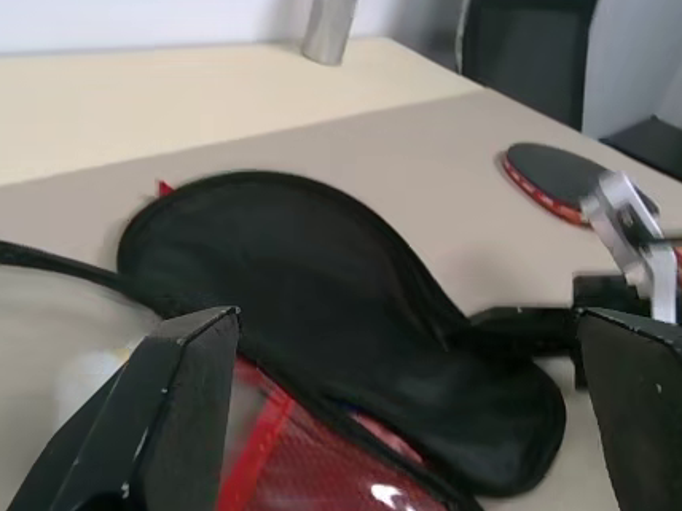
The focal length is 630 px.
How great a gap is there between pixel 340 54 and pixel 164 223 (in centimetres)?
45.9

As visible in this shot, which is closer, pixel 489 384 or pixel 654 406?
pixel 654 406

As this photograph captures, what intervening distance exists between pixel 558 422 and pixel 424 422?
83 millimetres

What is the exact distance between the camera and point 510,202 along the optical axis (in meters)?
0.57

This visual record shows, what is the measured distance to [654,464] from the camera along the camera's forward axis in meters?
0.08

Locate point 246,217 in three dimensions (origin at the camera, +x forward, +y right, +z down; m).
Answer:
(0.429, -0.064, -0.025)

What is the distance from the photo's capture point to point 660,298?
310 millimetres

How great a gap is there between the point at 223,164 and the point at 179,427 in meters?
0.44

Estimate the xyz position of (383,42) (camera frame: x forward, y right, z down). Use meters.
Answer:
(0.925, 0.062, -0.312)

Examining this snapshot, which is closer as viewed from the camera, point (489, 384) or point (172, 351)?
point (172, 351)

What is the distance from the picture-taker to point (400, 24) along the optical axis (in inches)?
37.73

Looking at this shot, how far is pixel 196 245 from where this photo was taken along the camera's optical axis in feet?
1.27

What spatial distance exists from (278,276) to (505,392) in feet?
0.50

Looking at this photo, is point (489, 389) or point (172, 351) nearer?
point (172, 351)

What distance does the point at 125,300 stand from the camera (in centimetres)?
33.7

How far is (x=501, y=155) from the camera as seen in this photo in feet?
2.20

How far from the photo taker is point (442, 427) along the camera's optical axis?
31.3 centimetres

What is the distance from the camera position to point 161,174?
1.500 feet

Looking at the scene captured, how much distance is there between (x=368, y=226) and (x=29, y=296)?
0.741ft

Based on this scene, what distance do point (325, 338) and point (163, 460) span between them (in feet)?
0.94

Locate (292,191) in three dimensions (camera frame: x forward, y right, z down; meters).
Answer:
(0.470, -0.036, -0.047)

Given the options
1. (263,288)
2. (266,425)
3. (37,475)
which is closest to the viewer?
(37,475)

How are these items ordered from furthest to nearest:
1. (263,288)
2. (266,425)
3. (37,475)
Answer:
(263,288), (266,425), (37,475)
